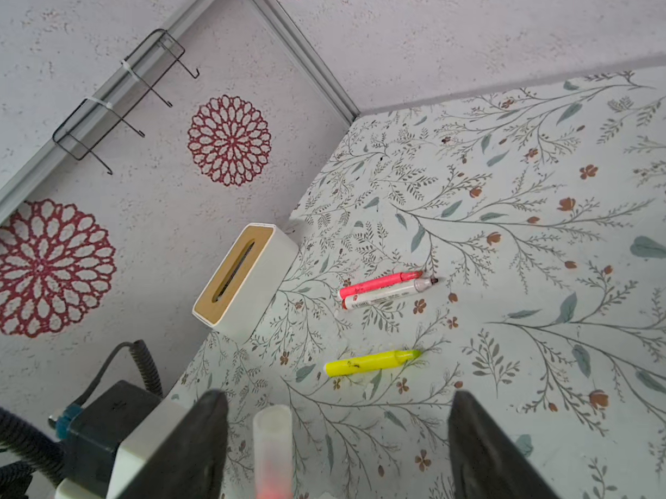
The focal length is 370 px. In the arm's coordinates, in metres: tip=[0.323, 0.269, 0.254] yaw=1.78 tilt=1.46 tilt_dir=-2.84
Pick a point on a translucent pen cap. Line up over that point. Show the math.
Translucent pen cap: pixel (274, 465)
Going straight down, the gripper lands: below the picture
Gap right in the picture ≈ -0.058 m
Gap up in the picture ≈ 0.012 m
Picture right, in the arm's axes = (cos(yaw), sin(yaw)) = (cos(1.78), sin(1.78)) = (-0.208, 0.978)
Picture up, in the arm's axes = (-sin(yaw), cos(yaw)) = (-0.978, -0.208)
Move = gap right × picture right + gap up × picture up = -0.058 × (-0.208, 0.978) + 0.012 × (-0.978, -0.208) = (0.000, -0.059) m
Goal = tip + move = (0.323, 0.269) + (0.000, -0.059) = (0.323, 0.210) m
Distance to move = √(0.000² + (-0.059)²) = 0.059 m
Lined up already (within 0.02 m)? 0.059 ≥ 0.02, so no
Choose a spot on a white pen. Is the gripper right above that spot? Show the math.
White pen: pixel (415, 286)
Going straight down, the gripper lands: below the picture
Gap right in the picture ≈ -0.062 m
Gap up in the picture ≈ 0.234 m
Picture right, in the arm's axes = (cos(yaw), sin(yaw)) = (cos(1.78), sin(1.78)) = (-0.208, 0.978)
Picture up, in the arm's axes = (-sin(yaw), cos(yaw)) = (-0.978, -0.208)
Move = gap right × picture right + gap up × picture up = -0.062 × (-0.208, 0.978) + 0.234 × (-0.978, -0.208) = (-0.216, -0.109) m
Goal = tip + move = (0.323, 0.269) + (-0.216, -0.109) = (0.107, 0.160) m
Distance to move = √((-0.216)² + (-0.109)²) = 0.242 m
Lined up (within 0.02 m)? 0.242 ≥ 0.02, so no
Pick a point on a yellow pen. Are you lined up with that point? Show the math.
Yellow pen: pixel (383, 360)
Going straight down, the gripper lands: below the picture
Gap right in the picture ≈ -0.116 m
Gap up in the picture ≈ 0.172 m
Picture right, in the arm's axes = (cos(yaw), sin(yaw)) = (cos(1.78), sin(1.78)) = (-0.208, 0.978)
Picture up, in the arm's axes = (-sin(yaw), cos(yaw)) = (-0.978, -0.208)
Move = gap right × picture right + gap up × picture up = -0.116 × (-0.208, 0.978) + 0.172 × (-0.978, -0.208) = (-0.144, -0.149) m
Goal = tip + move = (0.323, 0.269) + (-0.144, -0.149) = (0.179, 0.120) m
Distance to move = √((-0.144)² + (-0.149)²) = 0.207 m
Lined up (within 0.02 m)? 0.207 ≥ 0.02, so no
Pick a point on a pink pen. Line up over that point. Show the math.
Pink pen: pixel (383, 282)
Going straight down, the gripper lands: below the picture
Gap right in the picture ≈ -0.100 m
Gap up in the picture ≈ 0.261 m
Picture right, in the arm's axes = (cos(yaw), sin(yaw)) = (cos(1.78), sin(1.78)) = (-0.208, 0.978)
Picture up, in the arm's axes = (-sin(yaw), cos(yaw)) = (-0.978, -0.208)
Move = gap right × picture right + gap up × picture up = -0.100 × (-0.208, 0.978) + 0.261 × (-0.978, -0.208) = (-0.234, -0.152) m
Goal = tip + move = (0.323, 0.269) + (-0.234, -0.152) = (0.089, 0.117) m
Distance to move = √((-0.234)² + (-0.152)²) = 0.279 m
Lined up already (within 0.02 m)? 0.279 ≥ 0.02, so no
